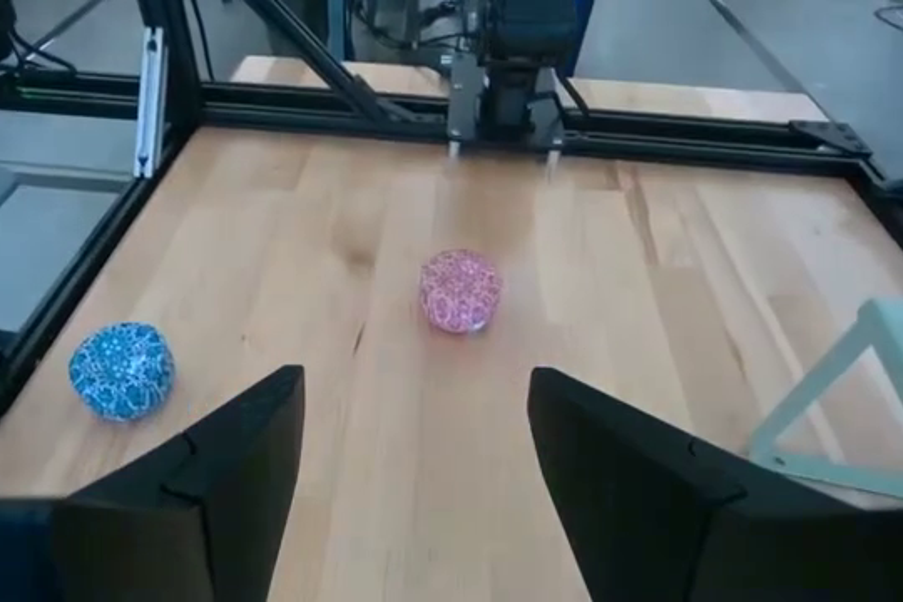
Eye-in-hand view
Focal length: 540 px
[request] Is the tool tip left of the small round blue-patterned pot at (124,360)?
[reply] No
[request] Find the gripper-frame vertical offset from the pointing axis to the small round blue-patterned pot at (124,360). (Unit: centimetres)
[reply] Down: 10.5 centimetres
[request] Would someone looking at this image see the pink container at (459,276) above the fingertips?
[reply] Yes
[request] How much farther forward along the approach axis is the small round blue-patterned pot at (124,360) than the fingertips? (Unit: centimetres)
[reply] 21.8 centimetres
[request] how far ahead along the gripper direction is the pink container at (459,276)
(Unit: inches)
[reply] 11.5 inches
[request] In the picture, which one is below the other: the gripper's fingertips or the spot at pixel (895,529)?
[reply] The spot at pixel (895,529)
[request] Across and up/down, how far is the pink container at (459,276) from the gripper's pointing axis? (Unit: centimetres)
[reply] Right: 5.4 centimetres, down: 7.2 centimetres
